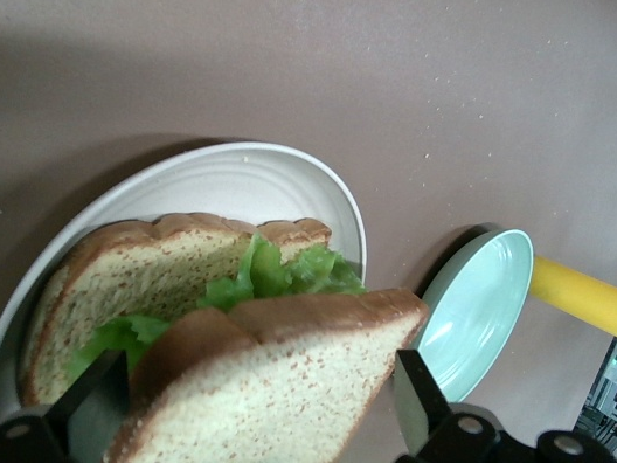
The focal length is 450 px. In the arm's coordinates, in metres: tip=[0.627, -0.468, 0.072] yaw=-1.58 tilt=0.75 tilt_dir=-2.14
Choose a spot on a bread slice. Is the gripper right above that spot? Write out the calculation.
Bread slice: at (272, 381)
Where the gripper would land: (262, 358)
Gap right in the image ≈ 0.002 m
Gap up in the image ≈ -0.010 m
Image right, in the arm's axes = (cos(yaw), sin(yaw)) = (cos(-1.58), sin(-1.58)) = (-0.009, -1.000)
Image up, in the arm's axes = (-sin(yaw), cos(yaw)) = (1.000, -0.009)
Move = gap right * image right + gap up * image up = 0.002 * (-0.009, -1.000) + (-0.010) * (1.000, -0.009) = (-0.010, -0.002) m
New position = tip + move = (0.627, -0.468) + (-0.010, -0.002) = (0.617, -0.470) m
Length of the move = sqrt((-0.010)^2 + (-0.002)^2) = 0.010 m
Lined up (within 0.02 m)? 0.010 < 0.02, so yes
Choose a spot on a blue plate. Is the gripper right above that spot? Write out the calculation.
Blue plate: at (476, 296)
Where the gripper would land: (262, 358)
Gap right in the image ≈ 0.319 m
Gap up in the image ≈ -0.189 m (measured in the arm's xy plane; from this camera angle, the point appears above the landing spot)
Image right, in the arm's axes = (cos(yaw), sin(yaw)) = (cos(-1.58), sin(-1.58)) = (-0.009, -1.000)
Image up, in the arm's axes = (-sin(yaw), cos(yaw)) = (1.000, -0.009)
Move = gap right * image right + gap up * image up = 0.319 * (-0.009, -1.000) + (-0.189) * (1.000, -0.009) = (-0.192, -0.317) m
New position = tip + move = (0.627, -0.468) + (-0.192, -0.317) = (0.435, -0.785) m
Length of the move = sqrt((-0.192)^2 + (-0.317)^2) = 0.371 m
Lined up (within 0.02 m)? 0.371 >= 0.02, so no
